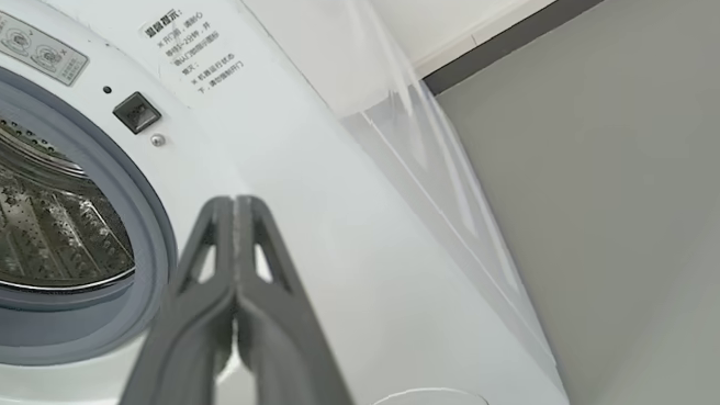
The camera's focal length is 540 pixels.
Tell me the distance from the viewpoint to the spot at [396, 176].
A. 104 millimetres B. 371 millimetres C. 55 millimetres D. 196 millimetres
B.
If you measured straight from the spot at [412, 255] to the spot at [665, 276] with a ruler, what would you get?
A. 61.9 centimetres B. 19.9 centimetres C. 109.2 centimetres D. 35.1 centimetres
D.
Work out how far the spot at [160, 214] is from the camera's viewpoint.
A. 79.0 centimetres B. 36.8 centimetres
B.
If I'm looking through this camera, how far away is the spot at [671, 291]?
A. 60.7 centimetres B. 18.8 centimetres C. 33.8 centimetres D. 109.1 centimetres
A.
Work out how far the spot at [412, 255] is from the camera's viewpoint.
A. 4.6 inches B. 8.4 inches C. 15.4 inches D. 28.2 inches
C.
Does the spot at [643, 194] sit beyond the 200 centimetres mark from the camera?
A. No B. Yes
A.
